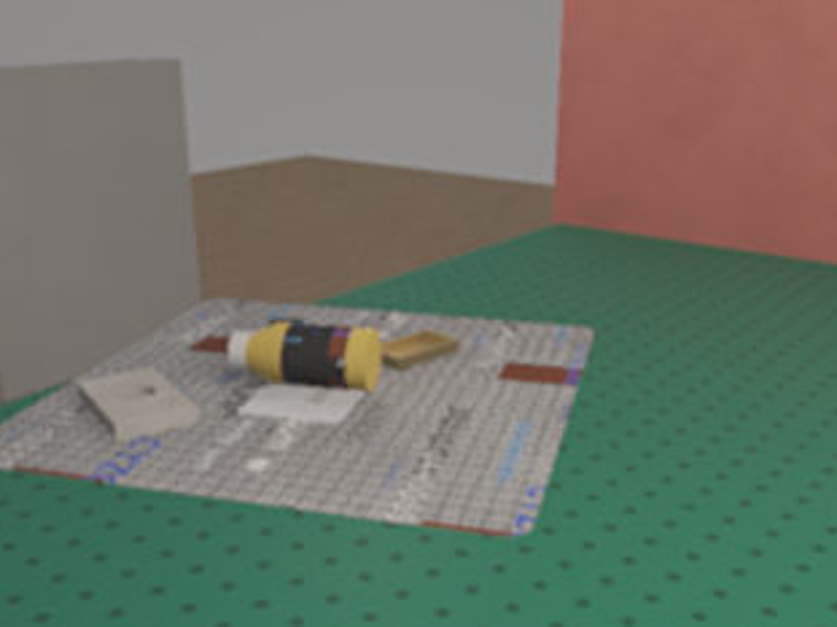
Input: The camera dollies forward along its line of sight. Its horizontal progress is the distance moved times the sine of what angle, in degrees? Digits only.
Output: 73
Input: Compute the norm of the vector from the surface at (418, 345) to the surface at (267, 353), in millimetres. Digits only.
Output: 152
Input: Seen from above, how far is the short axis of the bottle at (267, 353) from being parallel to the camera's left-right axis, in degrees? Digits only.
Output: 78
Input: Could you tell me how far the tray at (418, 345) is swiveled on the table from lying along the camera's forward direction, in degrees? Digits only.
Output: 47
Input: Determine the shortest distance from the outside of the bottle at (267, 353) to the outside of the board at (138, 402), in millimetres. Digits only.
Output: 48
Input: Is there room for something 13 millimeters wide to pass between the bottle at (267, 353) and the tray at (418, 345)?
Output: Yes.
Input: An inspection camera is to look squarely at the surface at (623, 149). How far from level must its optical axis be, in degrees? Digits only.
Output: 0
